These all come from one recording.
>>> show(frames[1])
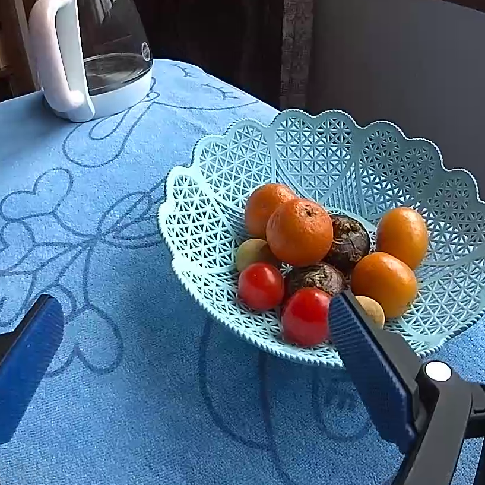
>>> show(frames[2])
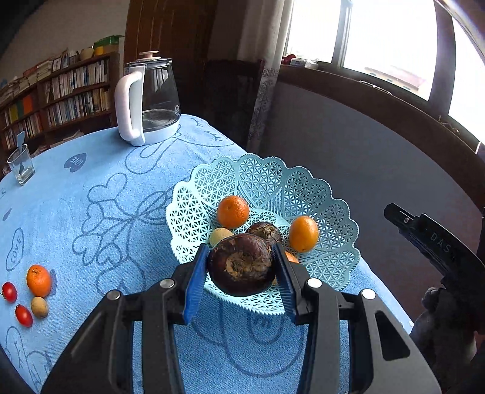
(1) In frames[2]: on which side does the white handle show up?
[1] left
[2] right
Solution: 1
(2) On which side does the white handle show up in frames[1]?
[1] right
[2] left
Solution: 2
